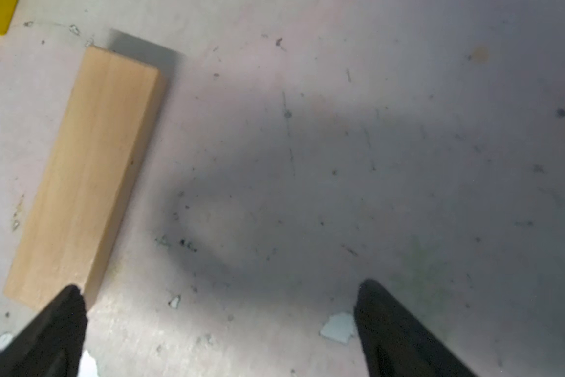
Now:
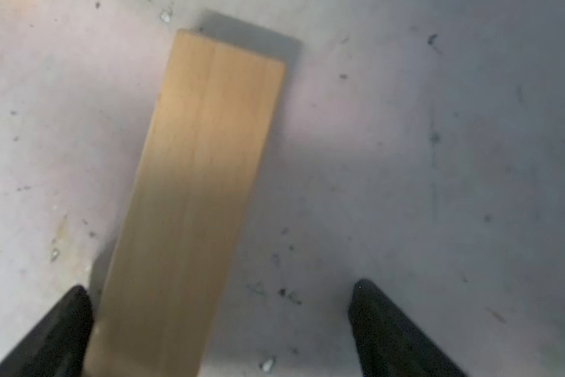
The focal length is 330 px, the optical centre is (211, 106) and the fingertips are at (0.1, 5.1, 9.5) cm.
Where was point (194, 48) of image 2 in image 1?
[97, 58]
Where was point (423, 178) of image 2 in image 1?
[282, 145]
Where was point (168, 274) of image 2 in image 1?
[69, 214]
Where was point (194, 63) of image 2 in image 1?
[96, 69]
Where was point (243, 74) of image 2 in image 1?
[128, 75]
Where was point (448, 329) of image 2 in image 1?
[313, 264]
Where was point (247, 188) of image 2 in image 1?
[127, 154]
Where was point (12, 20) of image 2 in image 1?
out of view
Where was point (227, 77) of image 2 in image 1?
[117, 78]
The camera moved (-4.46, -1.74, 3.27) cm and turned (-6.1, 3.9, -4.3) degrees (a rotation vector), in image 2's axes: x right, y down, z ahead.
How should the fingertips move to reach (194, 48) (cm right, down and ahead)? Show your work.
In image 1: (97, 58)
Lens distortion: small
Corrected for the turn = (97, 58) rotated by (6.1, -3.9, 4.3) degrees = (74, 10)
Disparity in x = 74 - 194 = -120 px
Pixels from centre = 74 - 211 = -137 px
Depth = (focal length * move right - pixels from centre * move ahead) / disparity = (330 * (-4.46) - (-137) * 3.27) / (-120) = (-1471.8 - (-447.99)) / (-120) = -1023.81 / (-120) = 8.5 cm
Right of the camera = (x - centre x) * depth / focal length = (194 - 211) * 8.5 / 330 = -0.4 cm
Down from the camera = (y - centre y) * depth / focal length = (48 - 106) * 8.5 / 330 = -1.5 cm
Offset = (right, down, depth) - fingertips = (-0.4, -1.5, 8.5) - (0.1, 5.1, 9.5) = (-0.5, -6.6, -1.0) cm
If I closed now, would that point be between the fingertips? no
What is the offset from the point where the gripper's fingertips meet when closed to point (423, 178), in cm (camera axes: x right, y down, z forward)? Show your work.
In image 1: (282, 145)
Lens distortion: small
Corrected for the turn = (282, 145) rotated by (6.1, -3.9, 4.3) degrees = (257, 114)
Disparity in x = 257 - 423 = -166 px
Pixels from centre = 257 - 211 = 46 px
Depth = (focal length * move right - pixels from centre * move ahead) / disparity = (330 * (-4.46) - 46 * 3.27) / (-166) = (-1471.8 - 150.42) / (-166) = -1622.22 / (-166) = 9.8 cm
Right of the camera = (x - centre x) * depth / focal length = (423 - 211) * 9.8 / 330 = 6.3 cm
Down from the camera = (y - centre y) * depth / focal length = (178 - 106) * 9.8 / 330 = 2.1 cm
Offset = (right, down, depth) - fingertips = (6.3, 2.1, 9.8) - (0.1, 5.1, 9.5) = (6.2, -3.0, 0.3) cm
If I closed now, would that point be between the fingertips? no
